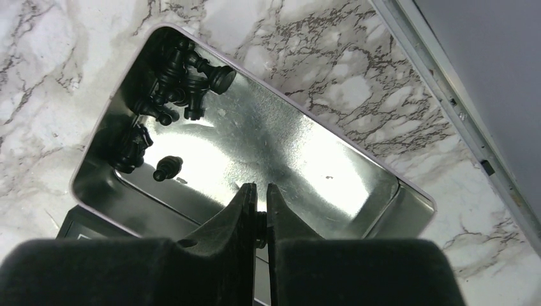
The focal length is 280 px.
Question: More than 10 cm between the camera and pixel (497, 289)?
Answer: yes

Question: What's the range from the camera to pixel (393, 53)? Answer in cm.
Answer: Pixel (393, 53) sits about 18.9 cm away.

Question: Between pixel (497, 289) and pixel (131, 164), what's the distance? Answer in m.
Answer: approx 0.315 m

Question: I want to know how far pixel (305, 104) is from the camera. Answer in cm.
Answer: The depth is 19.6 cm.

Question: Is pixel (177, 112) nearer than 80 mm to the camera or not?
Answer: no

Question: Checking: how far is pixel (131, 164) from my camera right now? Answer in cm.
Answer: It's about 18.9 cm away.

